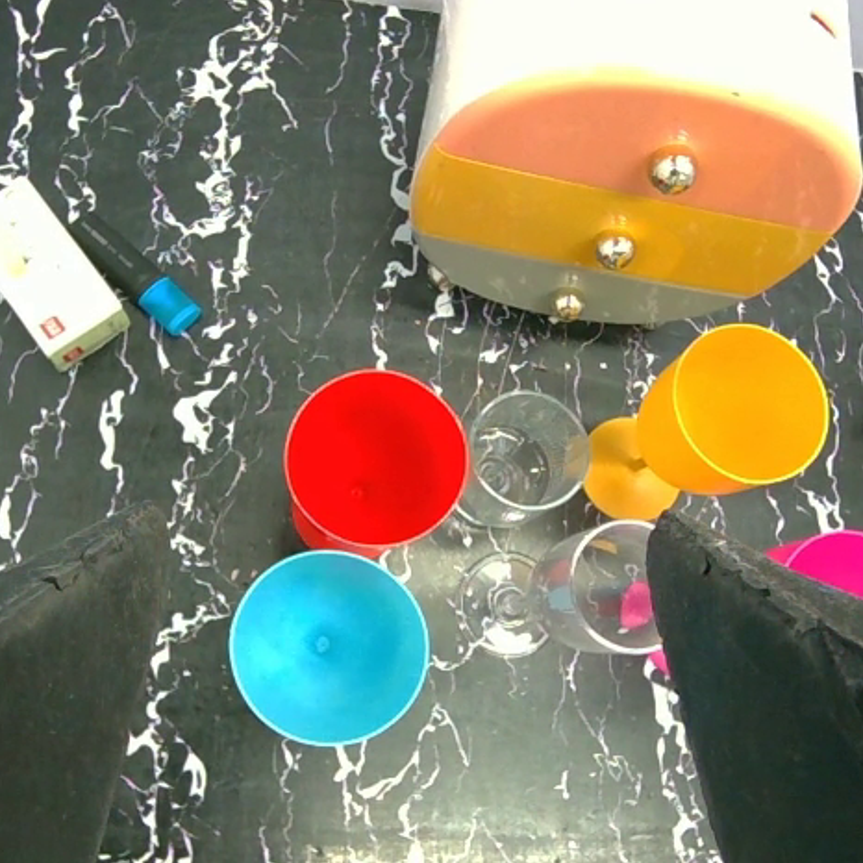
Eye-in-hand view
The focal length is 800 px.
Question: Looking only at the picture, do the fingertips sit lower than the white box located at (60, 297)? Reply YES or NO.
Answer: YES.

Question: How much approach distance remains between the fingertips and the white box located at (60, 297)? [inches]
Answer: 11.8

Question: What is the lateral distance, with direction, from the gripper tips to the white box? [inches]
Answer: 8.7 to the left

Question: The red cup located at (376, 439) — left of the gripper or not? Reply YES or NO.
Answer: YES.

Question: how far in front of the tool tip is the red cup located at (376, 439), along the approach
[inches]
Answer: 7.4

